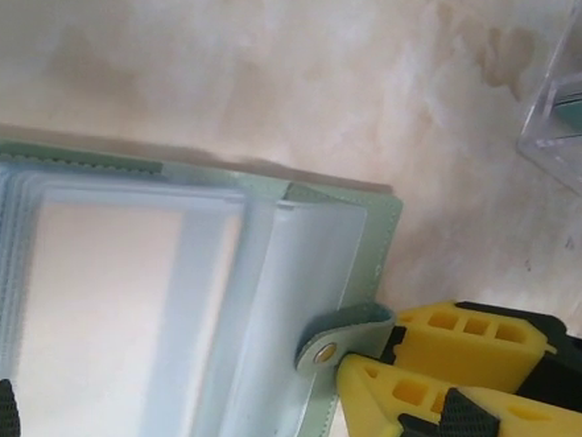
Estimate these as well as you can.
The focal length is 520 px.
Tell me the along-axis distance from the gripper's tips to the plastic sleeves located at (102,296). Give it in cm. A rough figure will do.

3 cm

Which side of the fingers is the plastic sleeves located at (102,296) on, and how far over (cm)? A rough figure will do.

Left by 3 cm

